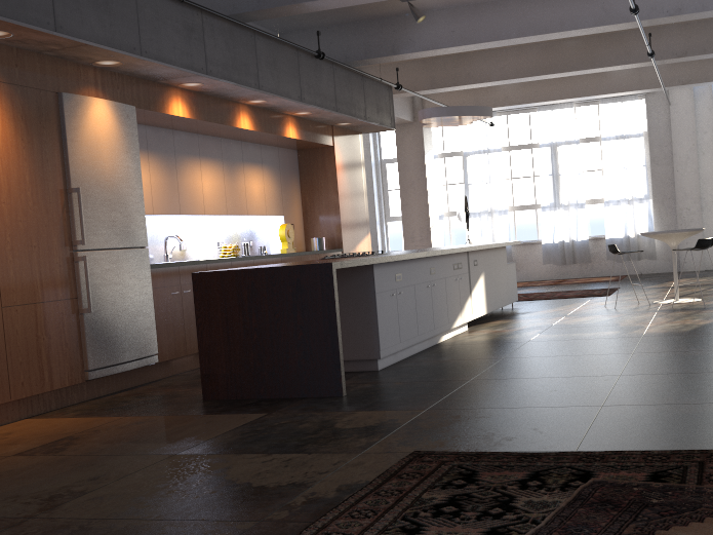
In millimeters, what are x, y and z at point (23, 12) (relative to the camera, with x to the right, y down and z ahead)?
(-2224, -1705, 6372)

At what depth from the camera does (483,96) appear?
17137 mm

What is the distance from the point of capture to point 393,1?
11.0 m

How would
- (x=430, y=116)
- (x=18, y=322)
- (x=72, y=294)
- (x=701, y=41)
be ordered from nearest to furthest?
(x=18, y=322), (x=72, y=294), (x=430, y=116), (x=701, y=41)

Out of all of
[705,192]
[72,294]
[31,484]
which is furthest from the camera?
[705,192]

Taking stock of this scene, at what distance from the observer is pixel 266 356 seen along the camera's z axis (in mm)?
6734

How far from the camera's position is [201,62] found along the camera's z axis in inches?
332

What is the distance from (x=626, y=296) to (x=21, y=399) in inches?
360

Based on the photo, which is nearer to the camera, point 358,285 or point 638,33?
point 358,285

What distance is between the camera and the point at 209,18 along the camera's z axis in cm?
863

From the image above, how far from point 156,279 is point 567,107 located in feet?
42.6

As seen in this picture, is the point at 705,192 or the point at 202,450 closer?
the point at 202,450

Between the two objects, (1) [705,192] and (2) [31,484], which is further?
(1) [705,192]

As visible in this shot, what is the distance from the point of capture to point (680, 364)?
655cm

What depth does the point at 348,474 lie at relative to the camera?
167 inches

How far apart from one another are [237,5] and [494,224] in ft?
38.0

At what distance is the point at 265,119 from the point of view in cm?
1060

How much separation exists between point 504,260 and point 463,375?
17.6 ft

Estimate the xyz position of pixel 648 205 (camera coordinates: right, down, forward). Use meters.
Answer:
(6.13, -1.30, 18.61)

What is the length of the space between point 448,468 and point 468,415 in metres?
1.30

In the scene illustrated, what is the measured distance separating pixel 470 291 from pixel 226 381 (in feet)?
13.9

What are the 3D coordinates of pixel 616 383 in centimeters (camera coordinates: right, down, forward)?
(175, 78, 599)

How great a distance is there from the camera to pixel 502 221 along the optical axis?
19.8 m
